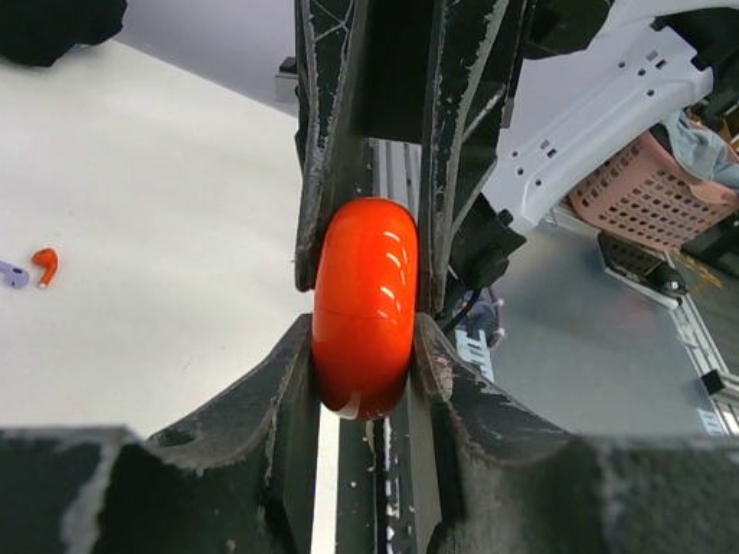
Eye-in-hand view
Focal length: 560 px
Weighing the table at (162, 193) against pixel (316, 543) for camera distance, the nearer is pixel (316, 543).
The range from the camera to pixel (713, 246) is 3.558 meters.
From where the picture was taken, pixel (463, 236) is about 0.496 meters away.
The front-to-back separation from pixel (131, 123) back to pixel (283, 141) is 0.106 meters.
